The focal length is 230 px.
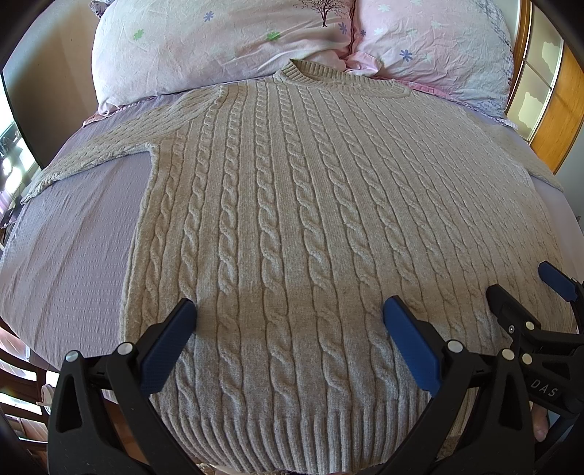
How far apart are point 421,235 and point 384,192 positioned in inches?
1.68

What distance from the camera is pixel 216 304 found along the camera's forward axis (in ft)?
0.376

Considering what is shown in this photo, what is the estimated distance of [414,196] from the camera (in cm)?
15.3

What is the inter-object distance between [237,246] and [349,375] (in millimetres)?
97

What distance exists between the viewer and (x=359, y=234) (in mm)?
137

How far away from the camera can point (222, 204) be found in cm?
15.1

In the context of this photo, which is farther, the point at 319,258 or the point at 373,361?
the point at 319,258

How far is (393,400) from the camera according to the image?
0.275 ft

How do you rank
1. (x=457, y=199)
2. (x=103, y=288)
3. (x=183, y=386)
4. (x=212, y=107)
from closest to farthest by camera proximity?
(x=183, y=386)
(x=103, y=288)
(x=457, y=199)
(x=212, y=107)

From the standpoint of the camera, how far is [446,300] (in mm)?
110

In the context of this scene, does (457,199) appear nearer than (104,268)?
No

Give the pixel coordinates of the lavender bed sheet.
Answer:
[69,249]

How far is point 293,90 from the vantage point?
0.259 m

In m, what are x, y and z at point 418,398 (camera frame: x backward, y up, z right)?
(-0.082, -0.083, 0.067)

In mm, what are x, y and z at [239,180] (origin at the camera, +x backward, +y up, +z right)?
(-163, 45, -39)

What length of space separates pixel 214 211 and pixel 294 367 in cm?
11.0

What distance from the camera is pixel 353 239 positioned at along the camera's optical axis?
13.4 cm

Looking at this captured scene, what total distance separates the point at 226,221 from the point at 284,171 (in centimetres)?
6.0
